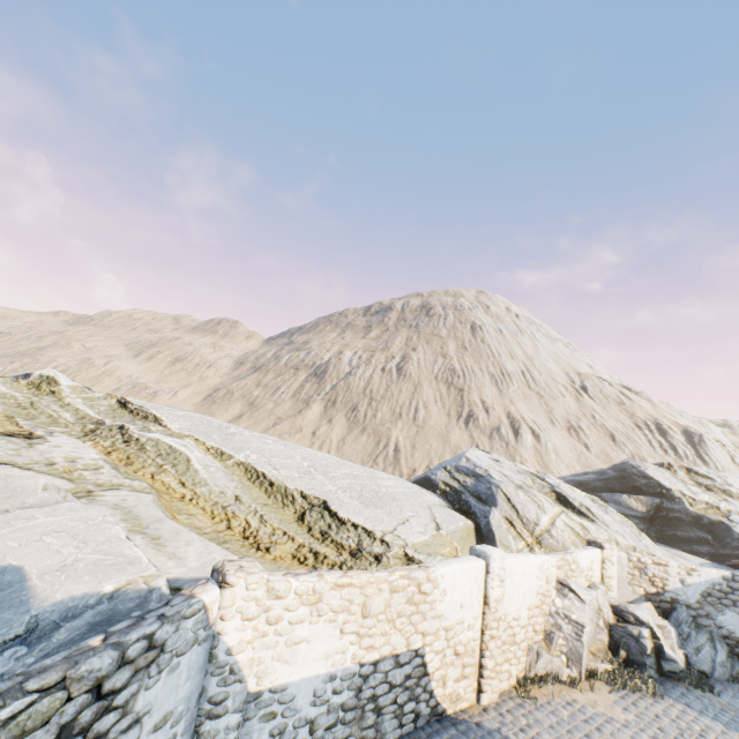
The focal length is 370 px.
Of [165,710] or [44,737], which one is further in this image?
[165,710]

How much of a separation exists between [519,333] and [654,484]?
182 ft

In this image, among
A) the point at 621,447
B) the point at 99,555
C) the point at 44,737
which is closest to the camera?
the point at 44,737

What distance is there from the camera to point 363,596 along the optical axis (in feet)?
22.8

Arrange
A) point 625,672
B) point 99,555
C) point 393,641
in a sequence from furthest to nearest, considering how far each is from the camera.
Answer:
1. point 625,672
2. point 393,641
3. point 99,555

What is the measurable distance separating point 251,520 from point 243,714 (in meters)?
4.92

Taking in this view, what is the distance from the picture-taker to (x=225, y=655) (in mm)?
5328

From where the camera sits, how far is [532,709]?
8516 millimetres

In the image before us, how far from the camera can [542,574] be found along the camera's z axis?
10.5m

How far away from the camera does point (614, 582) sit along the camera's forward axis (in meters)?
12.6

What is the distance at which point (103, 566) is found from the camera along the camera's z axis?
506 cm

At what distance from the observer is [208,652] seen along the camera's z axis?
5.25 m

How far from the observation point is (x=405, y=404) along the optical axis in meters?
52.0

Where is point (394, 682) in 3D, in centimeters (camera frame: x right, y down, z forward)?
(48, 610, 720)

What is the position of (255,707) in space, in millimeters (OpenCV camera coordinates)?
(-1737, 5159, 5645)

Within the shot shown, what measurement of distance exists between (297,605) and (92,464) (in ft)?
21.2

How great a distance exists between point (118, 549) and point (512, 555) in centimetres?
908

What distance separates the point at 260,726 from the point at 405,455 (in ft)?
124

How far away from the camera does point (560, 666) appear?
9.94 m

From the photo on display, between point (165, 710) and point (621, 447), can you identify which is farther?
point (621, 447)

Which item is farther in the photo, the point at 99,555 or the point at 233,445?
the point at 233,445

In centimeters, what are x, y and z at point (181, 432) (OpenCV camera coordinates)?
(-605, 203, 1191)

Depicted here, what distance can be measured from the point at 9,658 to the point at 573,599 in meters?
12.4
